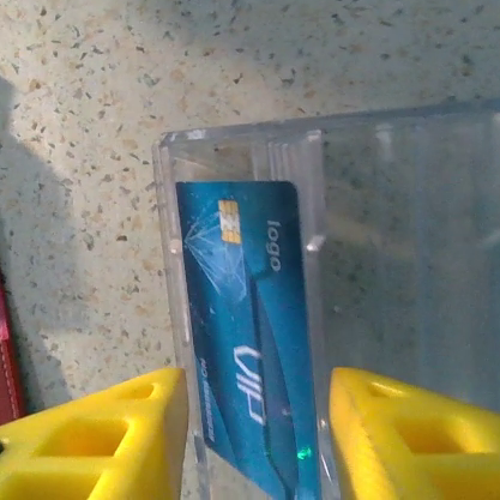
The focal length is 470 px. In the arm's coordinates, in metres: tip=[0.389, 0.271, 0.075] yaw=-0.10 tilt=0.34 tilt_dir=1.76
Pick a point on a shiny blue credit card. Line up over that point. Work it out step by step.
Shiny blue credit card: at (240, 321)
Spot straight below the gripper: (266, 349)
Offset right in the image ≈ -0.007 m
Offset up in the image ≈ 0.002 m
Image right, in the arm's axes = (cos(yaw), sin(yaw)) = (cos(-0.10), sin(-0.10)) = (0.995, -0.100)
Image up, in the arm's axes = (-sin(yaw), cos(yaw)) = (0.100, 0.995)
Move = offset right × image right + offset up × image up = -0.007 × (0.995, -0.100) + 0.002 × (0.100, 0.995) = (-0.007, 0.003) m
Goal = tip + move = (0.389, 0.271) + (-0.007, 0.003) = (0.382, 0.274) m
Length of the move = √((-0.007)² + 0.003²) = 0.008 m
Lined up before moving (within 0.02 m)? 0.008 < 0.02, so yes
